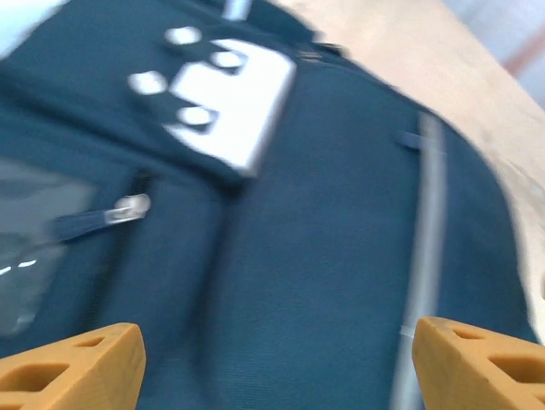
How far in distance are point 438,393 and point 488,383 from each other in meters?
0.02

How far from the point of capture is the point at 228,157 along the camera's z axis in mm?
213

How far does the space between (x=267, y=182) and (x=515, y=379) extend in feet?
0.49

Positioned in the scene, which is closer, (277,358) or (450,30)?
(277,358)

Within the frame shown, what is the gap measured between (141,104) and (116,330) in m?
0.16

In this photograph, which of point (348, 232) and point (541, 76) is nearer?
point (348, 232)

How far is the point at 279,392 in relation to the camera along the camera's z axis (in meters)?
0.16

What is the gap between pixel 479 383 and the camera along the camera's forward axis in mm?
64

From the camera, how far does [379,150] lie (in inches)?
9.23

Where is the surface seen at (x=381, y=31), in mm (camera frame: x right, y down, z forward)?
(150, -239, 497)

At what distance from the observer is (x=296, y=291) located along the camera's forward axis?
17.9 centimetres

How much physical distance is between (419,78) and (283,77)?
0.30 meters

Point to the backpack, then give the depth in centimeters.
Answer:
[303,262], 18.7 centimeters

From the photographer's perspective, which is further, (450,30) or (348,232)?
(450,30)

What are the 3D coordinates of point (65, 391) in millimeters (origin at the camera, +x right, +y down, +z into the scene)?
(-36, 32, 62)

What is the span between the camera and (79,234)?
6.93 inches

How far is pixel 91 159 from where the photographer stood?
0.640ft

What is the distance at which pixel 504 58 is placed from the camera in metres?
0.60
